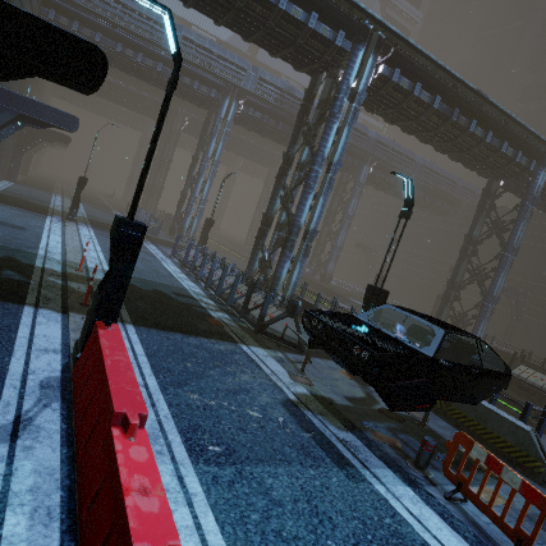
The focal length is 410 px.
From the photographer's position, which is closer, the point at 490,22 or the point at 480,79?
the point at 480,79

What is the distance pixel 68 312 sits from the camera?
28.1ft

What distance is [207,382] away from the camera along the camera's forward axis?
766cm

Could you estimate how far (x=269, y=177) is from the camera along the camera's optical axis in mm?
51315

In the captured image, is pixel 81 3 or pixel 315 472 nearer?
pixel 315 472

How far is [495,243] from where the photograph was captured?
1518 inches

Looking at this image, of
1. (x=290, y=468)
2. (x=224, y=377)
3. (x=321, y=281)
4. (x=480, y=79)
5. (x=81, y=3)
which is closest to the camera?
(x=290, y=468)

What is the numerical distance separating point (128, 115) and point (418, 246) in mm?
40530

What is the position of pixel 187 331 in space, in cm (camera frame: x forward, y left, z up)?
(1017, 217, -146)

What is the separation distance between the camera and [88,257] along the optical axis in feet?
47.7

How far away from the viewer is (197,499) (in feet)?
15.0

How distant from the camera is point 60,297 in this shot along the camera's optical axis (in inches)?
371

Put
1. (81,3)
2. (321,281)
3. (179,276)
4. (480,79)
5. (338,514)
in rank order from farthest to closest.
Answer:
(480,79)
(321,281)
(81,3)
(179,276)
(338,514)

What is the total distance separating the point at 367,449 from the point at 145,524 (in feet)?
17.3

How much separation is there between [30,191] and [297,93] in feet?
70.3

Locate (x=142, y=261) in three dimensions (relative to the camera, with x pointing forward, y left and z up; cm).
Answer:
(1732, 566, 51)

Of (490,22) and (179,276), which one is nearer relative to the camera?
(179,276)

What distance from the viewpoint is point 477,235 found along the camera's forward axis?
26196mm

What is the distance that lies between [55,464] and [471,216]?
4353 cm

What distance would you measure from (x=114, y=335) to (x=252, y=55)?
2322 inches

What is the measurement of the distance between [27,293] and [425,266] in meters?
41.6

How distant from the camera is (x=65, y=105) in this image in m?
69.6

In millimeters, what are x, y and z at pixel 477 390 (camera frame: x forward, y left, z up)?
(8084, -3859, -2223)
